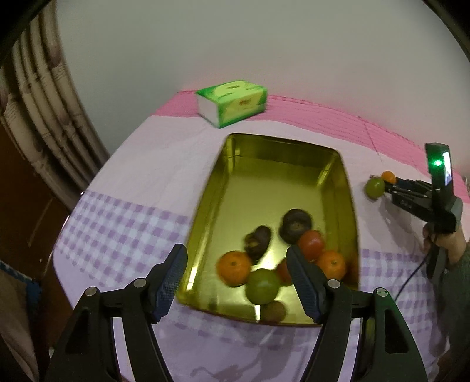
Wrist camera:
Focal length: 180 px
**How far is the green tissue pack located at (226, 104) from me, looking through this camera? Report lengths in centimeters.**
30.9 cm or so.

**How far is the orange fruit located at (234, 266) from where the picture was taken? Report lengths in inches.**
The depth is 6.6 in.

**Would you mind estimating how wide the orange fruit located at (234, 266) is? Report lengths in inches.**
Somewhere near 1.4 in.

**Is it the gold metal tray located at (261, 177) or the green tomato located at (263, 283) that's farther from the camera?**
That's the gold metal tray.

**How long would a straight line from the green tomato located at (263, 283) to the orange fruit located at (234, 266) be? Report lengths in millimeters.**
It comes to 34 mm.

